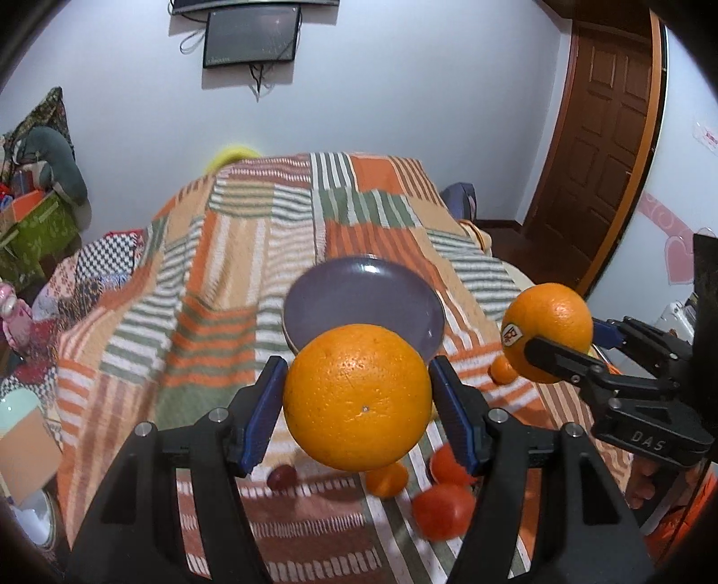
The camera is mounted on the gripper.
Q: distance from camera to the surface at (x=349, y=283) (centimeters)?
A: Roughly 36.6 cm.
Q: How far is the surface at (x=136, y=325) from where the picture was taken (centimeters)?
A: Depth: 25.6 cm.
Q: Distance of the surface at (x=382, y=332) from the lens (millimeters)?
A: I'd estimate 113 mm.
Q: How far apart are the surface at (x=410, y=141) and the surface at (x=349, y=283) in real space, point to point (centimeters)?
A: They're about 130.5 cm apart.
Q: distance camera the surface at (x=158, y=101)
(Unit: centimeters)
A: Depth: 75.0 cm.
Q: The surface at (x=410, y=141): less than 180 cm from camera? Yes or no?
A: yes
